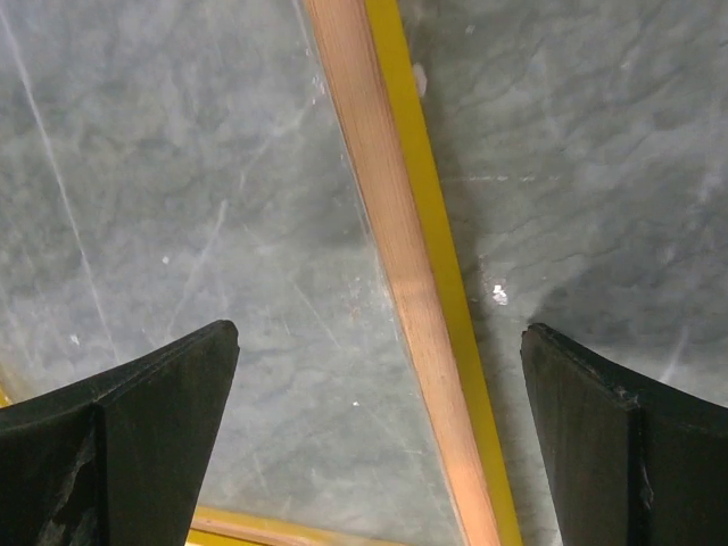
more remote of pixel (149, 245) and pixel (340, 275):
pixel (149, 245)
farther from lens, pixel (121, 190) or pixel (563, 123):
pixel (121, 190)
distance from pixel (635, 415) to pixel (149, 245):
18.7 cm
pixel (93, 486) camera depth:
8.4 cm
sensor-to-pixel (635, 415) distance:
7.6 cm
